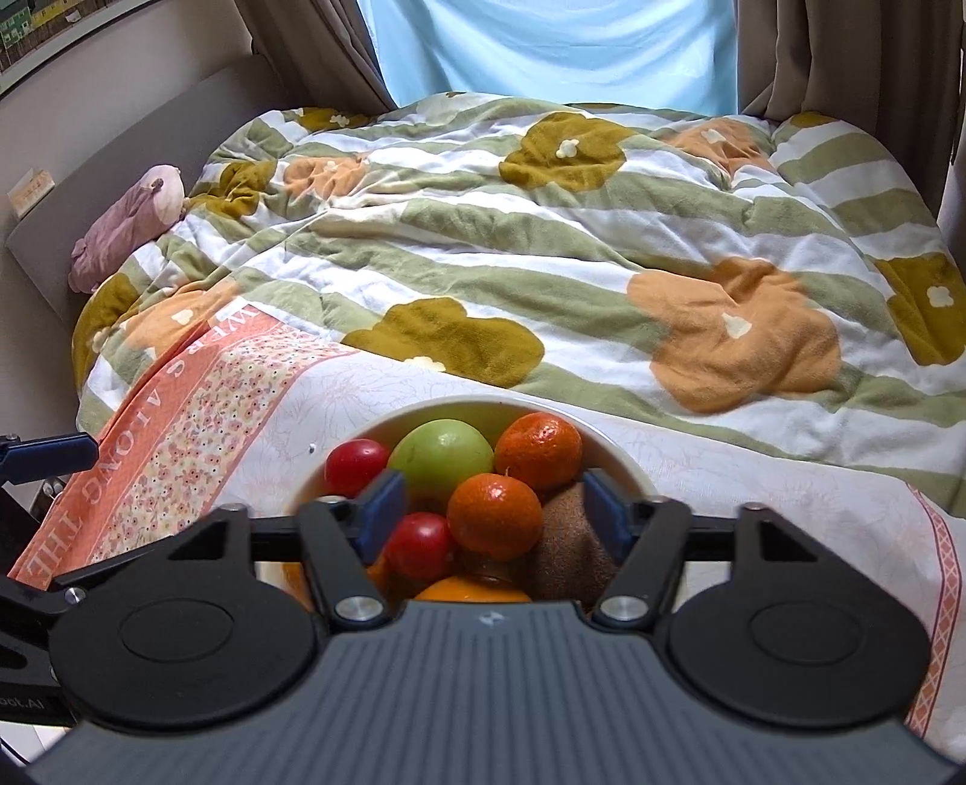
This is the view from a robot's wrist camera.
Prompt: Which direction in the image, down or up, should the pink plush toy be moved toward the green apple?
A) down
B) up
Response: A

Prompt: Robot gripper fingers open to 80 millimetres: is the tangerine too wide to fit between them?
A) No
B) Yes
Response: A

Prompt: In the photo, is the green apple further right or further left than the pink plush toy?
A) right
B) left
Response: A

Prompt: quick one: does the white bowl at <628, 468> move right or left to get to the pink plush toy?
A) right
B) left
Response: B

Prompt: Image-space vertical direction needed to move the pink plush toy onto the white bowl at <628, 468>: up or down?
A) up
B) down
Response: B

